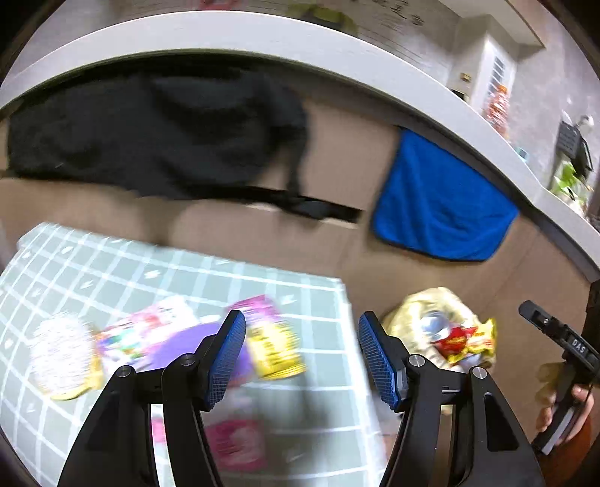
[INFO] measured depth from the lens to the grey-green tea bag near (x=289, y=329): grey-green tea bag not visible
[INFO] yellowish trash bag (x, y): (x=424, y=311)
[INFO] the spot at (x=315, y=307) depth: 30.5 cm
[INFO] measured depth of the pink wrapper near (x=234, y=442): 13.9 cm
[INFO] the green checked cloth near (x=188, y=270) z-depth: 29.3 cm
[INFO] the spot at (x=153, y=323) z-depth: 21.2 cm
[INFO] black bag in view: yes
